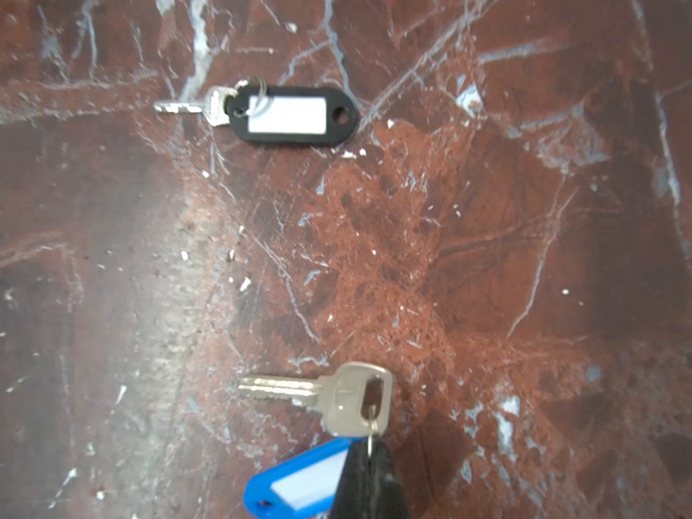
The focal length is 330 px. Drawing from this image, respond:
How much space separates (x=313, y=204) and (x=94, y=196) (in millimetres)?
86

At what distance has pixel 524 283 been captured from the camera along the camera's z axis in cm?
11.8

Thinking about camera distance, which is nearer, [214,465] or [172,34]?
[214,465]

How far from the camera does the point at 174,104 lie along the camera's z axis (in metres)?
0.142

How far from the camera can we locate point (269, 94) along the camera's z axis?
0.439ft

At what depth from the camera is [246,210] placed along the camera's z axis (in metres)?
0.132

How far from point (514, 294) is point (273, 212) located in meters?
0.094

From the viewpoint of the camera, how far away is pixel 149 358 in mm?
125

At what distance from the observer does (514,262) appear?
12.0cm

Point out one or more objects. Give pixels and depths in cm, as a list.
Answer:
- black-tagged key (292, 114): 13.2 cm
- blue-tagged key (338, 395): 11.1 cm

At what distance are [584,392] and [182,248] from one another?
15.3 centimetres

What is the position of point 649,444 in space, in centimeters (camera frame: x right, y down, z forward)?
(10.2, 5.8, 10.6)

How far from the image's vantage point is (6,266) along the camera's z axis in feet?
0.445

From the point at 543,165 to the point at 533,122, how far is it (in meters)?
0.017

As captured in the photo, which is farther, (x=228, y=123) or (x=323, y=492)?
(x=228, y=123)

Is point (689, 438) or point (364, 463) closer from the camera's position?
point (364, 463)

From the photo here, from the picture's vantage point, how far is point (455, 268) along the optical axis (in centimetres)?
12.1

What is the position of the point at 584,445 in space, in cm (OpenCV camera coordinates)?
(8.0, 5.9, 10.8)
